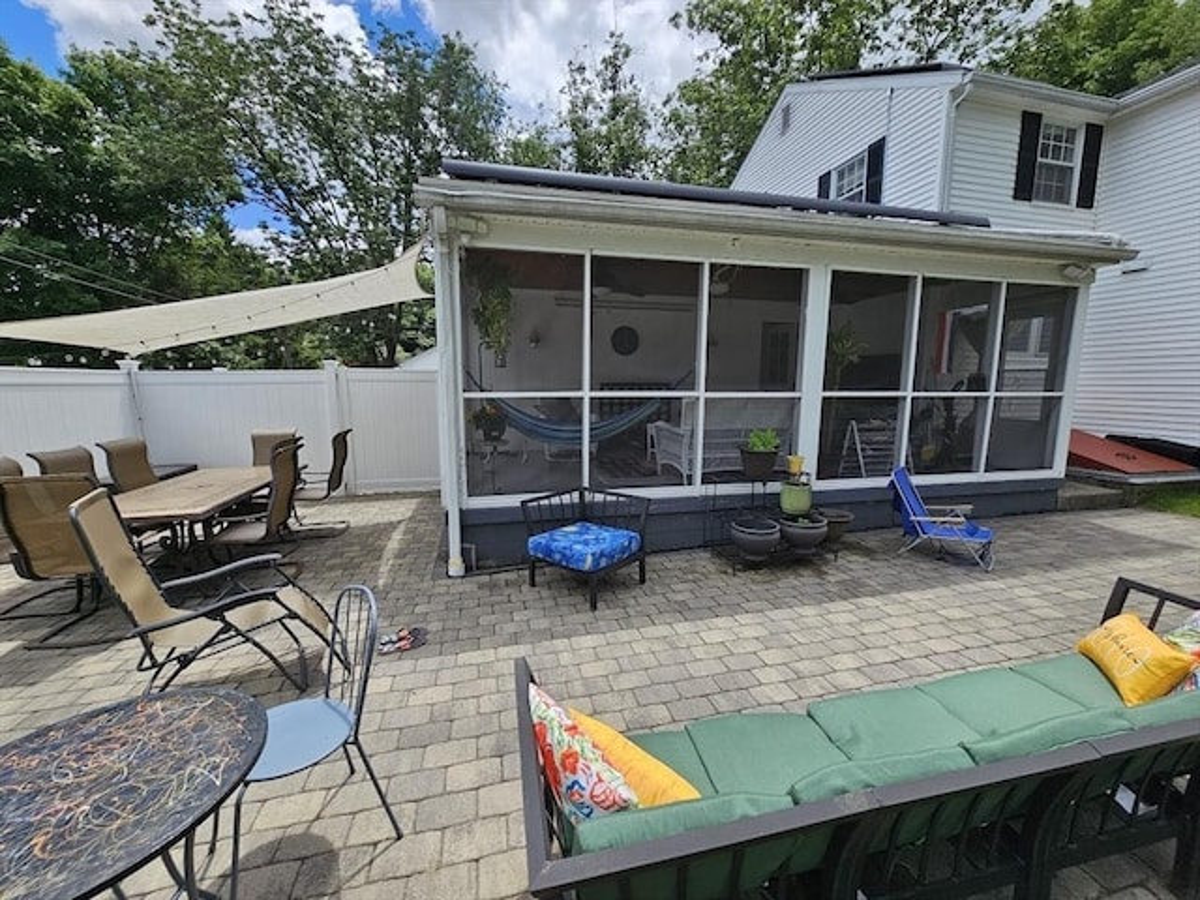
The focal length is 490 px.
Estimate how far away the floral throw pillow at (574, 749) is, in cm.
123.9
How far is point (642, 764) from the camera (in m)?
1.354
